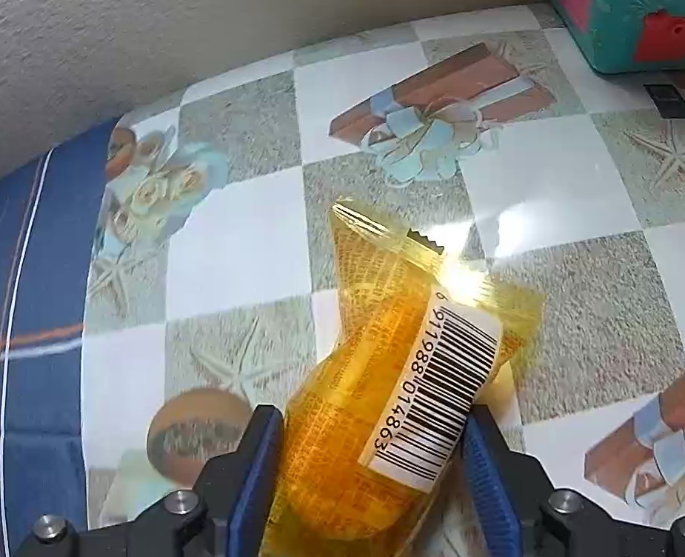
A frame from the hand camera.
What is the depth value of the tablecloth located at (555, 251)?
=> About 155 mm.
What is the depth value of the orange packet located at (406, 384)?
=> About 108 mm.
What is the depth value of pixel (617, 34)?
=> About 155 mm.
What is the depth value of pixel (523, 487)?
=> About 79 mm.
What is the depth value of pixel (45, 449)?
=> About 177 mm.
